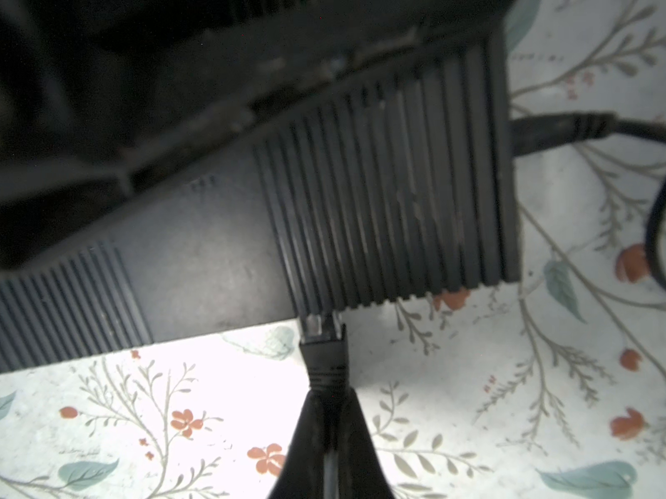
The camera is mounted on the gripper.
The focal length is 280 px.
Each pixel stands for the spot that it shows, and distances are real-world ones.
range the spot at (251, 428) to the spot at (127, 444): 5.5 centimeters.
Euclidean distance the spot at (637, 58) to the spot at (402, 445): 13.1 centimeters.
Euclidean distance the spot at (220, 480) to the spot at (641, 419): 15.8 centimeters.
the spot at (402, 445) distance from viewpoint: 10.7 centimeters.
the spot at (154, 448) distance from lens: 11.7 centimeters.
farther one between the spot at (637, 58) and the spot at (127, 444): The spot at (127, 444).
